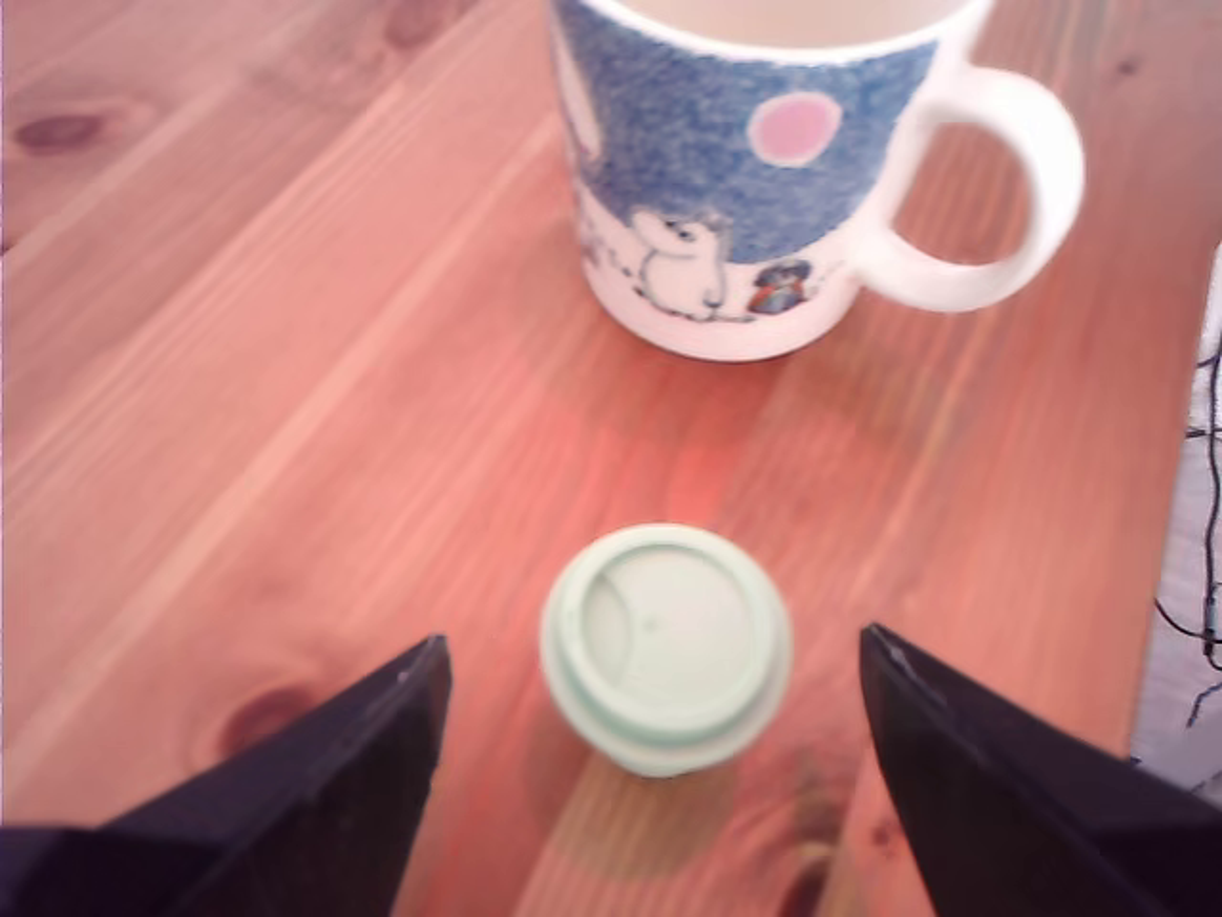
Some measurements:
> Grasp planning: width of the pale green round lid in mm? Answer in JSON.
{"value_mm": 37}
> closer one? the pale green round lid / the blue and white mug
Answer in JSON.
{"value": "pale green round lid"}
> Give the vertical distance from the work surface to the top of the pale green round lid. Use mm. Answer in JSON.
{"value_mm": 39}
